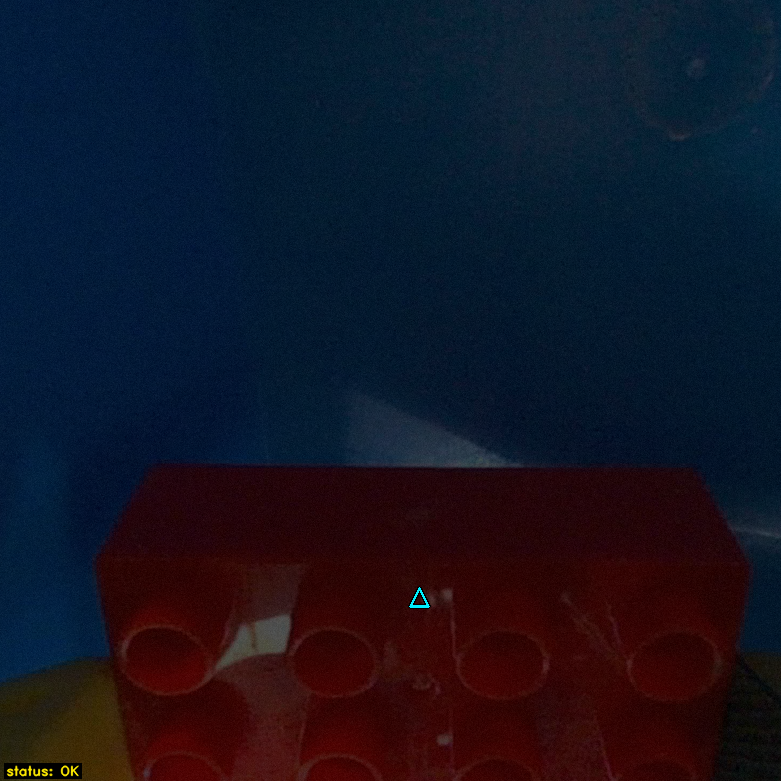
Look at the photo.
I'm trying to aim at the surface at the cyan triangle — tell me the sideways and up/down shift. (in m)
left: 0.000 / up: 0.017
